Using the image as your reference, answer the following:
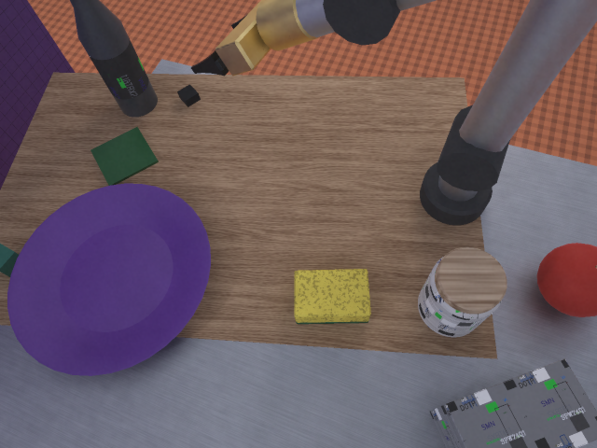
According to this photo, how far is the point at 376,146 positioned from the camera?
0.65 metres

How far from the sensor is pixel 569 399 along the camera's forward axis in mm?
413

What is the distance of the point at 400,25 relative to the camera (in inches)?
82.21

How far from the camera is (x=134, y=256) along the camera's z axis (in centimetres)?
59.0

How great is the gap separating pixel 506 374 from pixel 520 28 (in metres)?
0.36

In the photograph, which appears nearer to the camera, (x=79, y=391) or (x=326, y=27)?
(x=326, y=27)

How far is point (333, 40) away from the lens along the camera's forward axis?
6.793 ft

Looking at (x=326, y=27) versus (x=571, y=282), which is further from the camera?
(x=571, y=282)

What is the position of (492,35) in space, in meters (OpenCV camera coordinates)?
(0.872, -0.847, 2.021)

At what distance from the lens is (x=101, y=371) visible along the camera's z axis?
505 mm

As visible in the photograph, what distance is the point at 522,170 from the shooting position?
2.030ft

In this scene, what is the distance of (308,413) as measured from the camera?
1.618ft

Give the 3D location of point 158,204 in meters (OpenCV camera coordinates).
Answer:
(-0.191, -0.026, 0.610)

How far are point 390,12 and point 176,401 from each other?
45.5 cm

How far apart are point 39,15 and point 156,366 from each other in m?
2.44

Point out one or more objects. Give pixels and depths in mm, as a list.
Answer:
- tile (124, 157): 666 mm
- sponge (331, 296): 517 mm
- jar (462, 291): 440 mm
- block (188, 95): 702 mm

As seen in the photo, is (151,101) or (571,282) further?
(151,101)

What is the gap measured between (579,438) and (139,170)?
0.61 m
